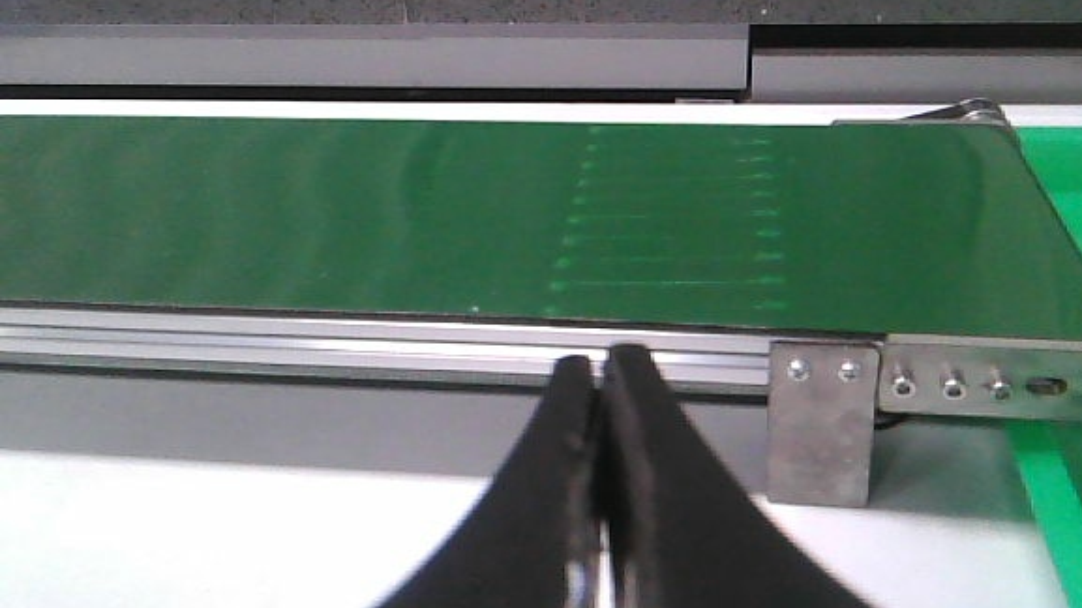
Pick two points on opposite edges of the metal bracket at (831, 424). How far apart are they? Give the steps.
Real span ≈ 3.2 cm
Endpoints: (770, 423), (873, 425)
Span in the image = √((873 − 770)² + (425 − 423)²) = 103 px
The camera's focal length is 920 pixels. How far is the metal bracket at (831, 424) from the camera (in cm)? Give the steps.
Distance from the camera = focal length × real span ÷ span in the image = 920 × 3.2 ÷ 103 = 28.6 cm
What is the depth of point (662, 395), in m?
0.100
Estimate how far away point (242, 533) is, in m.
0.314
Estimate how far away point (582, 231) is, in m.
0.341
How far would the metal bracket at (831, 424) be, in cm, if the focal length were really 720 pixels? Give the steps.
Distance from the camera = focal length × real span ÷ span in the image = 720 × 3.2 ÷ 103 = 22.4 cm
